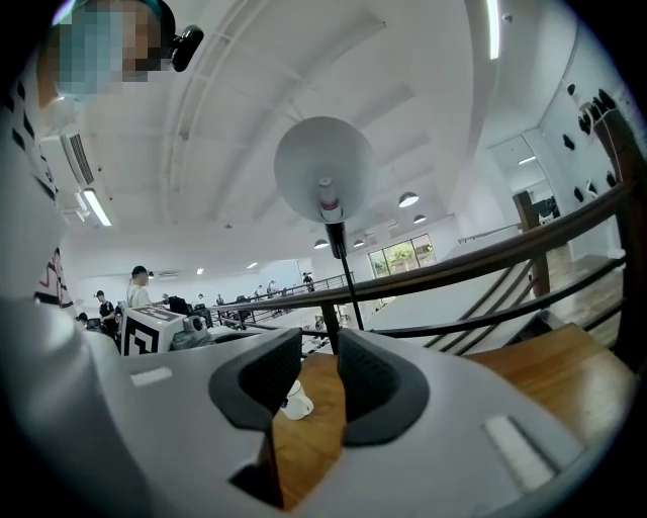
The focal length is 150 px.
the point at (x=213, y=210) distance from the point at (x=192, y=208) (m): 0.6
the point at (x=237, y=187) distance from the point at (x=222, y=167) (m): 0.8
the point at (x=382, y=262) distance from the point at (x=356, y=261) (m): 1.2
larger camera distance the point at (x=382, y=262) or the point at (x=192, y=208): point at (x=382, y=262)
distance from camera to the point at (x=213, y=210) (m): 3.8
